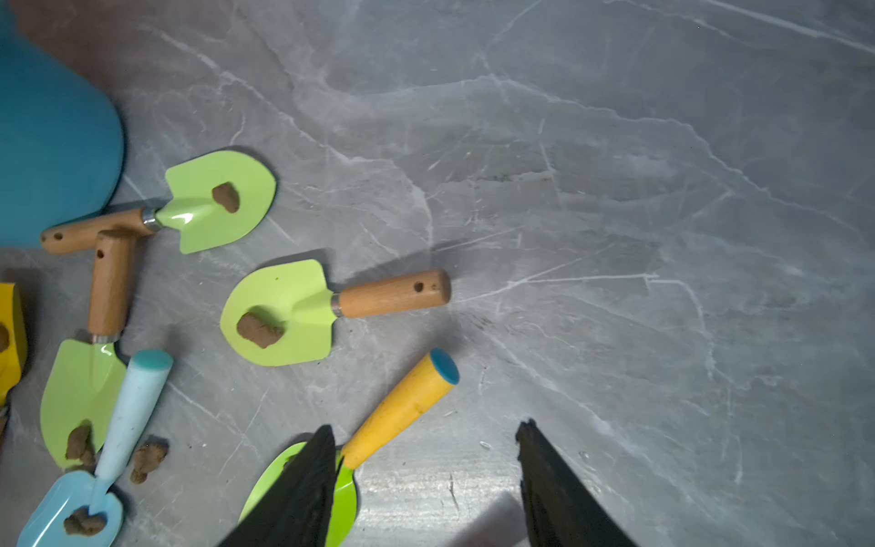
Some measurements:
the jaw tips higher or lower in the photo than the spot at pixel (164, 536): higher
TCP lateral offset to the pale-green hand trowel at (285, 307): left 12 centimeters
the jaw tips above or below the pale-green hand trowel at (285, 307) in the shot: below
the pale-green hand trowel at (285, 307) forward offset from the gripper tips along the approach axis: 14 centimeters
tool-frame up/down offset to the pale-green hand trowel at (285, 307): down 5 centimeters
